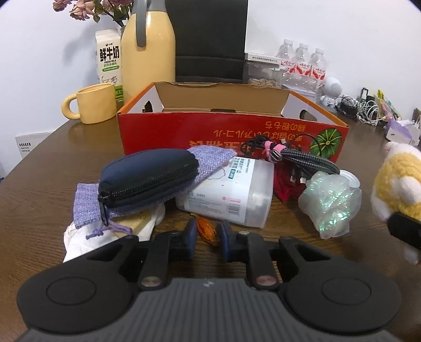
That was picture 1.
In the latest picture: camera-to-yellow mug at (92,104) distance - 35.0 cm.
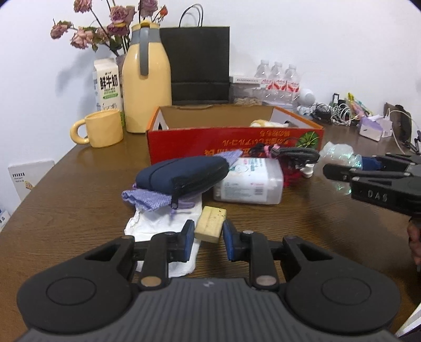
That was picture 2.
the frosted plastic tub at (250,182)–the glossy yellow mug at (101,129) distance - 37.1 cm.
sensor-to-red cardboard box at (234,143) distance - 31.3 cm.
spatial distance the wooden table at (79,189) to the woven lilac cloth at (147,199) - 16.9 cm.
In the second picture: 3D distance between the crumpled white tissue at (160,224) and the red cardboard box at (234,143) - 18.3 cm.
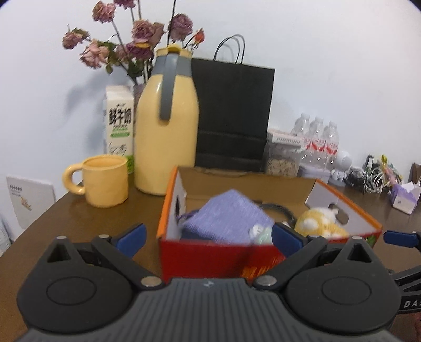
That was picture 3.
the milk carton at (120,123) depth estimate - 44.3 cm.
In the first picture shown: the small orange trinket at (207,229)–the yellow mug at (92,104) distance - 37.1 cm.
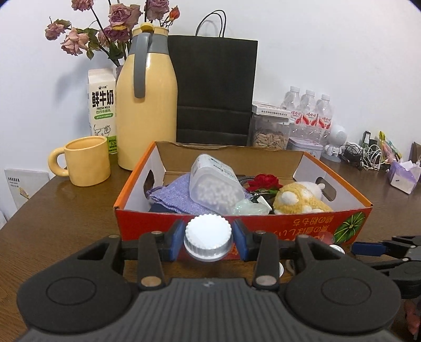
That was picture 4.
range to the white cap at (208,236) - 13.4 cm.
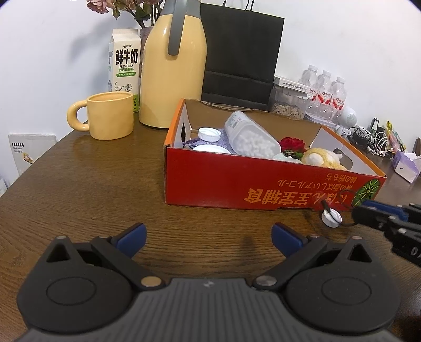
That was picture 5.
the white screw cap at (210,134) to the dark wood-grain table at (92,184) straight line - 16.8 cm.
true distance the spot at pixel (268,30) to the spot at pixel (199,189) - 47.1 cm.
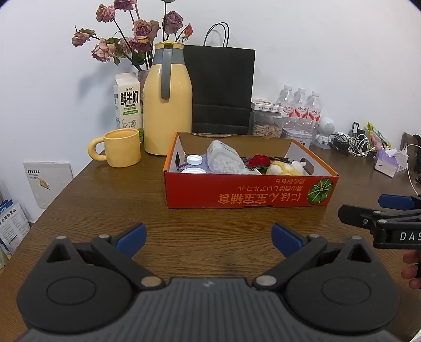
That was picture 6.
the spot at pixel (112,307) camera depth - 4.3 cm.
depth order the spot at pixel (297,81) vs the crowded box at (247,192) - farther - The spot at pixel (297,81).
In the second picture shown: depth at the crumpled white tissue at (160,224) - 19.0 cm.
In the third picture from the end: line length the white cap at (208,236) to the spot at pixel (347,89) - 78.8 cm.
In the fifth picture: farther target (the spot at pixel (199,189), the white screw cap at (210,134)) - The white screw cap at (210,134).
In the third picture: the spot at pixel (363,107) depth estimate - 60.0 cm.
